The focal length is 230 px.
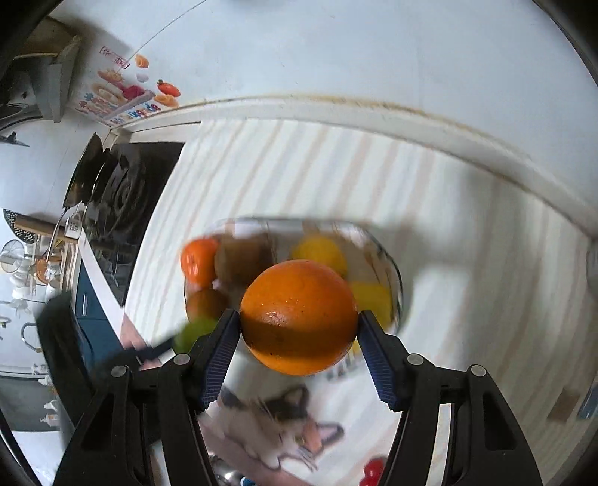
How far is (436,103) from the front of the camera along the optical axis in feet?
0.56

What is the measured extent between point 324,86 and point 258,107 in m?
0.12

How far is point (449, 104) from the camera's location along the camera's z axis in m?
0.16

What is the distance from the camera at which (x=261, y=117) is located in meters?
0.34

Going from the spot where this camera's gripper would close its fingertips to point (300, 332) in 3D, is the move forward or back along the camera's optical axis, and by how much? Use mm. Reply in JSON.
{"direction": "back", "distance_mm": 36}

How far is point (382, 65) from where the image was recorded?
0.16 meters

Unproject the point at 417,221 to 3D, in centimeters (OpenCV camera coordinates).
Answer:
(12.9, -3.5, 22.4)

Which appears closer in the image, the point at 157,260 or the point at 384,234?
the point at 384,234

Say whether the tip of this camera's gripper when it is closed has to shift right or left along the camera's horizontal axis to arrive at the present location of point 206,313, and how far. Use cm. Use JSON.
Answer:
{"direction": "left", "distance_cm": 10.4}

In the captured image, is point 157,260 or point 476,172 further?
point 157,260

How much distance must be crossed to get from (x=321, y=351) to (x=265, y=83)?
0.33m

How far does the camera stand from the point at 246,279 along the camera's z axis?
0.23 metres

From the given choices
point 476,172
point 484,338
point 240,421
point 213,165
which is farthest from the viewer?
point 213,165

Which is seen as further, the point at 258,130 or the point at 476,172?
the point at 258,130

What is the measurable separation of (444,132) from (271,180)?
0.755 feet

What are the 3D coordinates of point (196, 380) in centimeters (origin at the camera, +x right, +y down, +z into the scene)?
(-3.4, 4.2, 6.4)

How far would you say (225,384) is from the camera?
0.913ft

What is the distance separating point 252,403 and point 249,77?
0.45m

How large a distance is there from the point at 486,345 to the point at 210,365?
25.7 centimetres

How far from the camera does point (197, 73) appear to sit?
0.838 ft

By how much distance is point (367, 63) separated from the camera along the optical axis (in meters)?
0.16

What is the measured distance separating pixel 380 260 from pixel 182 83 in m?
0.43

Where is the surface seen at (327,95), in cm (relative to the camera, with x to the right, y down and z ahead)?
(3.8, -20.1, 24.1)

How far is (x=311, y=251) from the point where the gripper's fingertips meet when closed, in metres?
0.08

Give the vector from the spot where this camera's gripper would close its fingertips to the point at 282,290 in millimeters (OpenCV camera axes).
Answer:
(-7, -21, -30)

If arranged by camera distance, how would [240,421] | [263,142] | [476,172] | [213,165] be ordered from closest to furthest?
1. [476,172]
2. [240,421]
3. [263,142]
4. [213,165]

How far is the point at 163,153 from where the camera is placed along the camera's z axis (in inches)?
17.57
